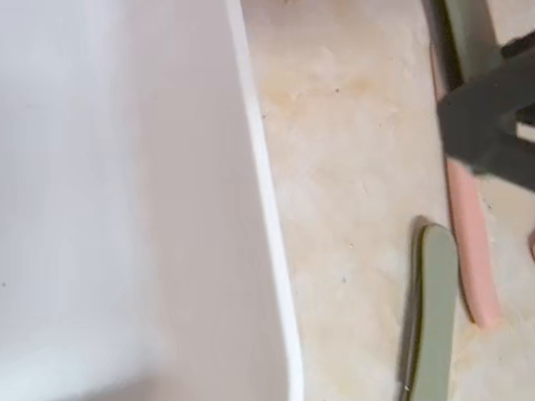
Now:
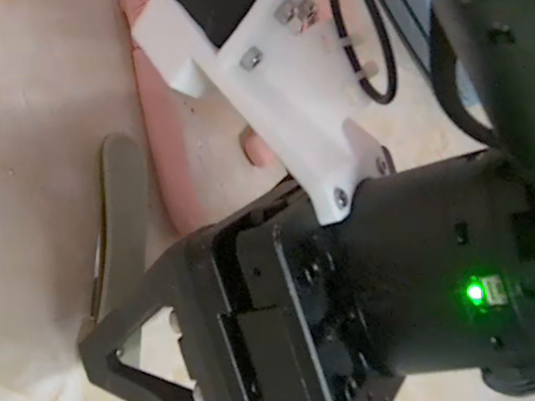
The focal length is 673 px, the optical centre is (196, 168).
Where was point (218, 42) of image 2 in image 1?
moved
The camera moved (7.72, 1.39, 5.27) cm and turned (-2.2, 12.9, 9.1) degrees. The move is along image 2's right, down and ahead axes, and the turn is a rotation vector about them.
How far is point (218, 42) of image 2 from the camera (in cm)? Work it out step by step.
Same point in image 1: it moved, so can't triangulate
Estimated depth ≈ 20.7 cm
